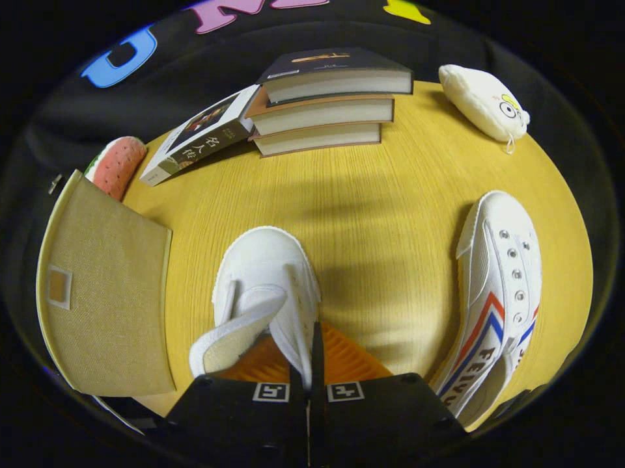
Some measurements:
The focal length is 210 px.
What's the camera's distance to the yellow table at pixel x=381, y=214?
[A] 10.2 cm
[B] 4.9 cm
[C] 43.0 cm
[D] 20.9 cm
D
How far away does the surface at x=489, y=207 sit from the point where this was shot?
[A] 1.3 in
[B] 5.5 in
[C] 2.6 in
B
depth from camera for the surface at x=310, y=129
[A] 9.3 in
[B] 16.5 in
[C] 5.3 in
A
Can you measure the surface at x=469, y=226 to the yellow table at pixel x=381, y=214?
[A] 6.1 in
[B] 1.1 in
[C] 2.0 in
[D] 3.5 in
D
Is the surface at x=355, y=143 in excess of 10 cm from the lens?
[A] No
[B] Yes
B
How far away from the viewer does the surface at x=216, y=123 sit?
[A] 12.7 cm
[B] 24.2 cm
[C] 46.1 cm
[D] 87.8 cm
B
